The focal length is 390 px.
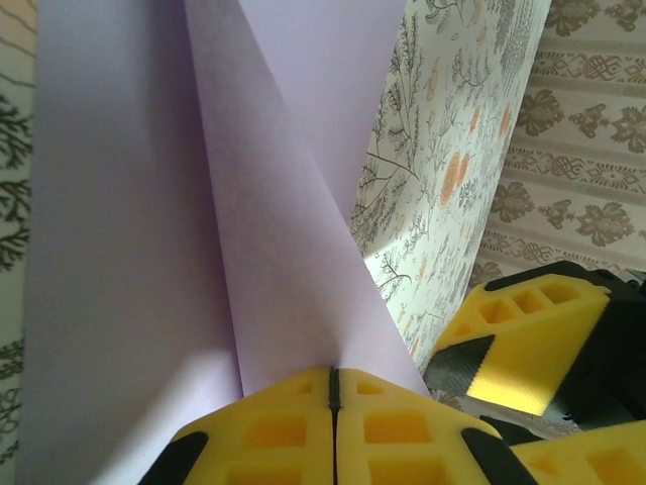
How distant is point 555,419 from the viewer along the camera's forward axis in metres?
0.157

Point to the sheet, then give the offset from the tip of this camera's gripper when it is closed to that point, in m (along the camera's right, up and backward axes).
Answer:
(131, 253), offset (-0.036, 0.033, 0.026)

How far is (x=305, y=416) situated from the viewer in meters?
0.069

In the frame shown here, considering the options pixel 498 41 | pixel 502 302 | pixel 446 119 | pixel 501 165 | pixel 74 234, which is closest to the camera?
pixel 74 234

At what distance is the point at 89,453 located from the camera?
73 millimetres

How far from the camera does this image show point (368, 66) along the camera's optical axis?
0.124 metres

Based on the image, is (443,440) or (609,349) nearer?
(443,440)

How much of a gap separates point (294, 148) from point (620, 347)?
142mm

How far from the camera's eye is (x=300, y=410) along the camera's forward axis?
0.232ft

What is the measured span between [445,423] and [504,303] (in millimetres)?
85

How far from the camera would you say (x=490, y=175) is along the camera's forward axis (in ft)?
1.551

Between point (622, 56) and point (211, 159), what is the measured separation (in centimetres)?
66.6

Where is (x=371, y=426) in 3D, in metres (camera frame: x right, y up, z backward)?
(0.008, -0.033, -0.070)

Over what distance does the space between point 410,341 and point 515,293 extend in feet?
0.664

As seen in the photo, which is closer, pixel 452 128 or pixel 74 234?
pixel 74 234

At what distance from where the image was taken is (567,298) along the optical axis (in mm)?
138

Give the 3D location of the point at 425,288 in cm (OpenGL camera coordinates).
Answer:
(8.1, -3.7, -32.2)

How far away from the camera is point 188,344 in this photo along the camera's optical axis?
8.8cm
